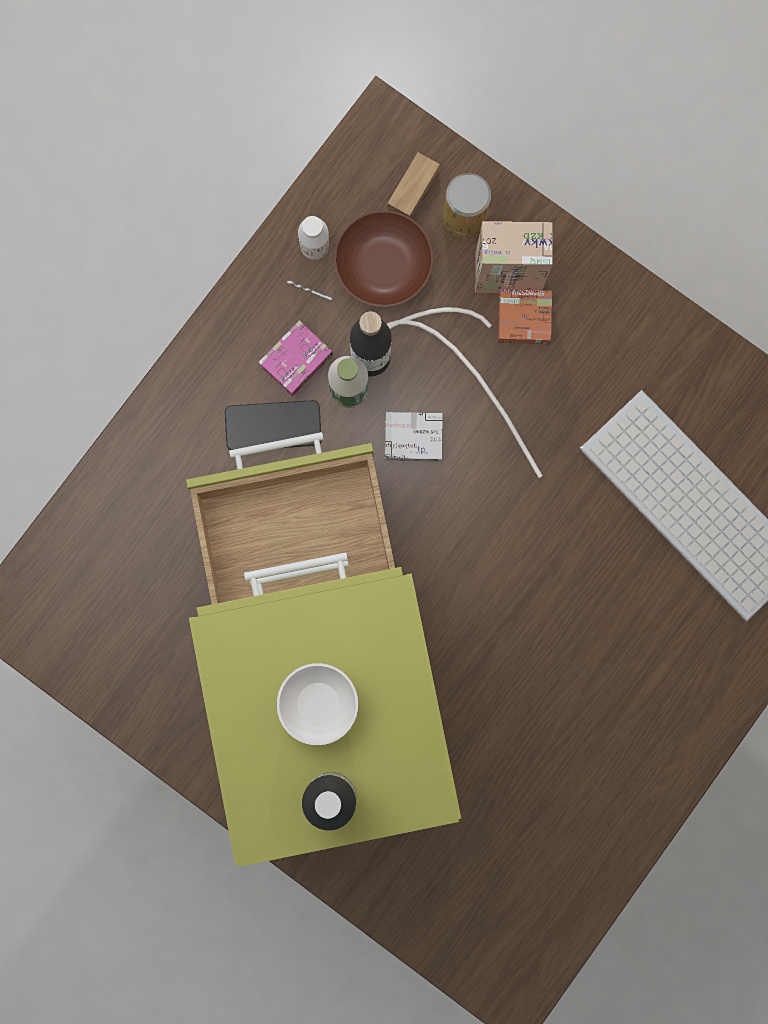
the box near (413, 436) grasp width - 0.08 metres
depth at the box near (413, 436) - 2.47 metres
